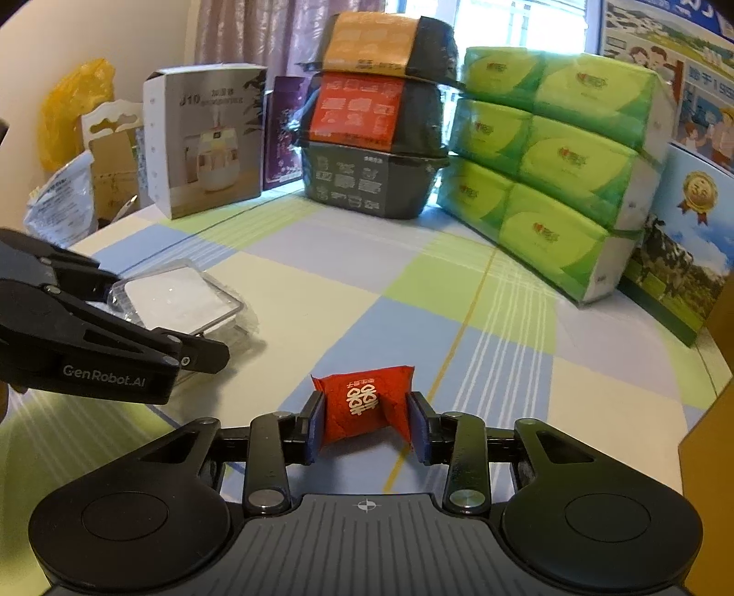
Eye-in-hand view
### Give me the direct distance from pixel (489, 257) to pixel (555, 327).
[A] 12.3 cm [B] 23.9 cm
[A]

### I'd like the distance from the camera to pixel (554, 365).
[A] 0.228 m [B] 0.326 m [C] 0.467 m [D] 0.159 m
[A]

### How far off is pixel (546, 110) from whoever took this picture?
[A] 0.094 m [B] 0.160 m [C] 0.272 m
[C]

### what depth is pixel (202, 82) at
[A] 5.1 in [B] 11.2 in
[B]

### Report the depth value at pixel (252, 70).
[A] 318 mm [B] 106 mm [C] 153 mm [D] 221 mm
[A]

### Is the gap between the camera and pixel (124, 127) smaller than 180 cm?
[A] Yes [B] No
[A]

